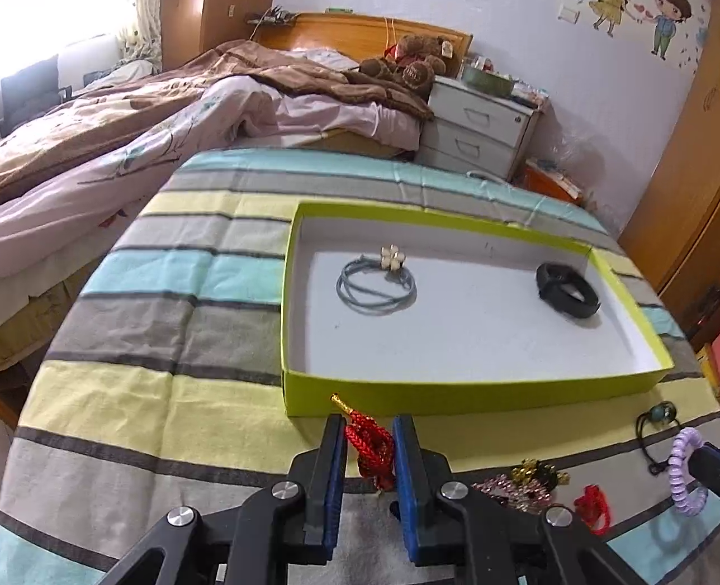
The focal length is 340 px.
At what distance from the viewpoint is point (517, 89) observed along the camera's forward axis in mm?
1102

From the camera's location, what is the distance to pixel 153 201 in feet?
0.916

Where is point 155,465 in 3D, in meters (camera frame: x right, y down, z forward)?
(-0.092, 0.073, 0.118)

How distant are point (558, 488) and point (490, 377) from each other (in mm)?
77

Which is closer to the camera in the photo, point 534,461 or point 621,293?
point 534,461

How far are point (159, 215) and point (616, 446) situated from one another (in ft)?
1.287

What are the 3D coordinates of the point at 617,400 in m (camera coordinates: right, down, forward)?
(0.186, 0.072, 0.187)

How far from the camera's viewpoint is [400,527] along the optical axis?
119mm

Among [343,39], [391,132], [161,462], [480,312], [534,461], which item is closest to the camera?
[161,462]

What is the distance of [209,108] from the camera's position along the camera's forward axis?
1.860 ft

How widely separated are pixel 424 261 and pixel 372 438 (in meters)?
0.171

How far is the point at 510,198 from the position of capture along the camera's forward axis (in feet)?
1.318

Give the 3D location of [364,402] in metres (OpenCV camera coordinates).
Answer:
(0.002, 0.048, 0.145)

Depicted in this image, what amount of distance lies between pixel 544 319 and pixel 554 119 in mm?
1534

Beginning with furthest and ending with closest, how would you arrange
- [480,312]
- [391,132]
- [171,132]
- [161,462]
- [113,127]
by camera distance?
[391,132] > [113,127] > [171,132] > [480,312] > [161,462]

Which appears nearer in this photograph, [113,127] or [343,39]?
[113,127]

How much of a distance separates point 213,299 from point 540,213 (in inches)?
15.34

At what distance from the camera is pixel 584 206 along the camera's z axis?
135.0 cm

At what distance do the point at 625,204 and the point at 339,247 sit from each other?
1716 mm

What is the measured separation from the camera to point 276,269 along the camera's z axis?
22.8 cm

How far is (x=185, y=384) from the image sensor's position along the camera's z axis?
150 mm

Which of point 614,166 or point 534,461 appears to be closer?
point 534,461

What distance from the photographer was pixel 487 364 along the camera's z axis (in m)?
0.192
